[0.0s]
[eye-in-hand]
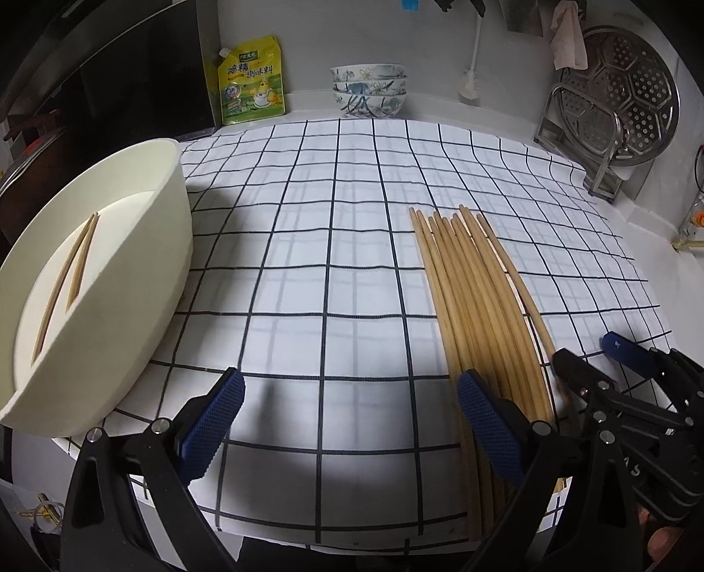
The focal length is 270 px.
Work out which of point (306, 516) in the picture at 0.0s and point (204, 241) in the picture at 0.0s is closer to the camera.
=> point (306, 516) in the picture at 0.0s
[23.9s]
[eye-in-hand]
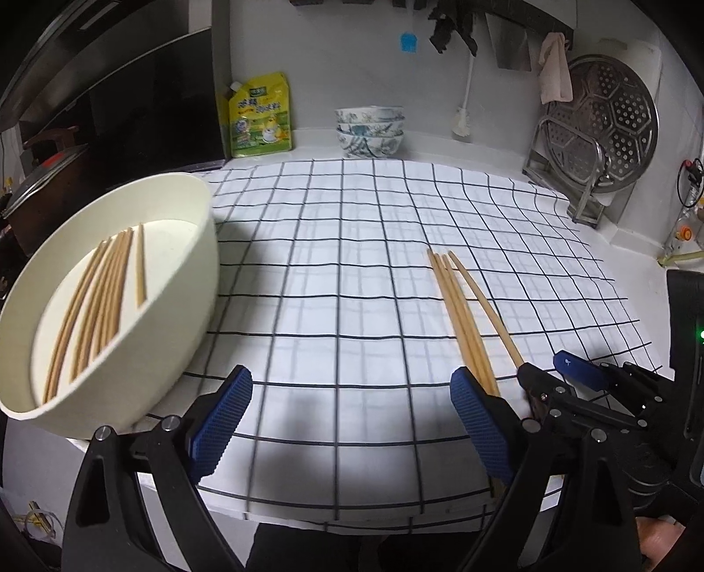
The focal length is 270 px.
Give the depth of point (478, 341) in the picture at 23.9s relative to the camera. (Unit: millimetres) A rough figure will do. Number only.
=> 186
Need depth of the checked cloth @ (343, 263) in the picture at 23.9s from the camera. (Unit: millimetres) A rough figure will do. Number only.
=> 244
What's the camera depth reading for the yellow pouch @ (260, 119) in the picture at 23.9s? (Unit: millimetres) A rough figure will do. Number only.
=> 425
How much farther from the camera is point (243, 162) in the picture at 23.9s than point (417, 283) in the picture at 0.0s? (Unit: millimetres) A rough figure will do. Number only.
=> 268
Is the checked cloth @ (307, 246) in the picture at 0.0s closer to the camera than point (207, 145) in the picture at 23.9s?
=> Yes.
